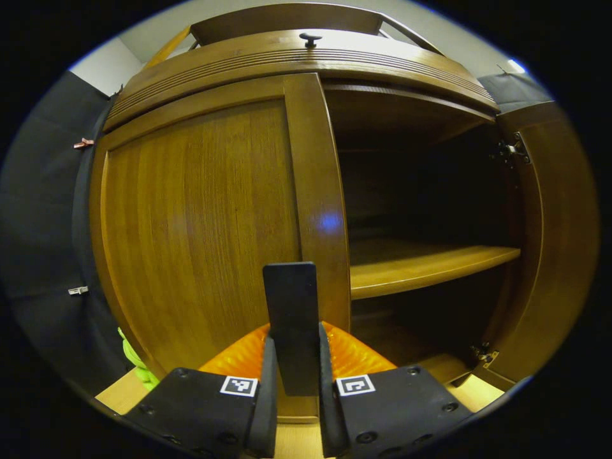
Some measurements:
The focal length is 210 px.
Relative to the camera, the spot at (x=159, y=126) sits at a depth of 13.9 cm.
The distance separating the spot at (x=352, y=83) and the spot at (x=297, y=101) is roughly 7.9 cm.
Behind the black handle located at (x=291, y=319), at a greater camera distance, sits the spot at (x=406, y=359), by 21.8 cm.
The distance from the spot at (x=159, y=126) to the black handle located at (x=291, y=319) is 22.7 cm.
The distance between the lens and the spot at (x=297, y=101) is 14.3 cm.
Between the spot at (x=273, y=326) and the spot at (x=352, y=83), the one closer to the camera is the spot at (x=273, y=326).
